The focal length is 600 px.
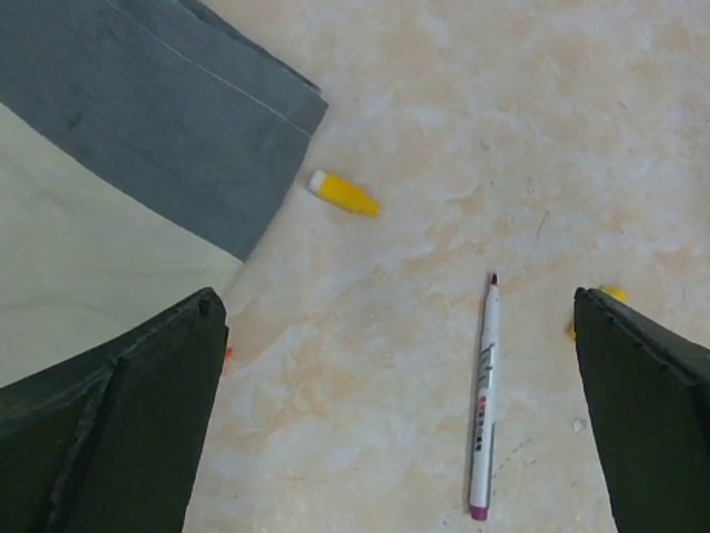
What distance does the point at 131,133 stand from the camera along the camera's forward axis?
29.5 cm

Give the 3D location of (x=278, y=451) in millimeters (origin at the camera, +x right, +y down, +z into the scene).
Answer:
(-39, 96, 323)

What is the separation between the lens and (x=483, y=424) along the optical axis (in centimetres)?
33.8

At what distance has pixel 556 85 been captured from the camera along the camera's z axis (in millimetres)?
373

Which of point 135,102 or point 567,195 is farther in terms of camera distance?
point 567,195

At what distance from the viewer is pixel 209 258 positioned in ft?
1.005

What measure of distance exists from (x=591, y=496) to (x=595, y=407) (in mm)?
263

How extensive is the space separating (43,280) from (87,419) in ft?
0.746

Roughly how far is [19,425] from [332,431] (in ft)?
0.878

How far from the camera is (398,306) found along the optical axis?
0.342m

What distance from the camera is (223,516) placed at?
0.316m

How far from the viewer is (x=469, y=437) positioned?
1.126 ft

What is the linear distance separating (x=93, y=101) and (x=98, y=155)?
0.084 ft

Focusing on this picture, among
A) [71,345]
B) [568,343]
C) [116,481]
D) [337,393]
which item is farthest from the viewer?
[568,343]

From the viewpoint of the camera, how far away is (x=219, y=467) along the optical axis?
0.317m

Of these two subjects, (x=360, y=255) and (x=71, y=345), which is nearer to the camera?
(x=71, y=345)

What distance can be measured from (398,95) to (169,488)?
28.3 cm

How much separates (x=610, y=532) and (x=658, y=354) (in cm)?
30.6

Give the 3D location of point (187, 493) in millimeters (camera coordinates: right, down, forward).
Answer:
(-33, 45, 124)

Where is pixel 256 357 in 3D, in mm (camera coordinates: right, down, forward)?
(-51, 47, 325)

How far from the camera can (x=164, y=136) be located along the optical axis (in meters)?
0.296

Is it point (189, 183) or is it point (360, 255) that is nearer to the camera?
point (189, 183)

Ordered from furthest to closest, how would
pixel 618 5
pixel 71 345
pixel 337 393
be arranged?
pixel 618 5 → pixel 337 393 → pixel 71 345
